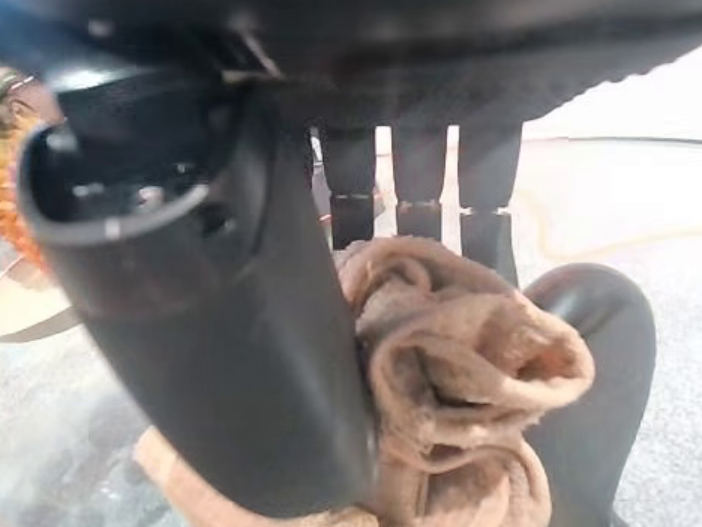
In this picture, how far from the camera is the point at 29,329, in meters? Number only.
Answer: 0.335
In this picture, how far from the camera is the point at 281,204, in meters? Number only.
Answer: 0.065
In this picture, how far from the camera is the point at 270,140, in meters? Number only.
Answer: 0.063
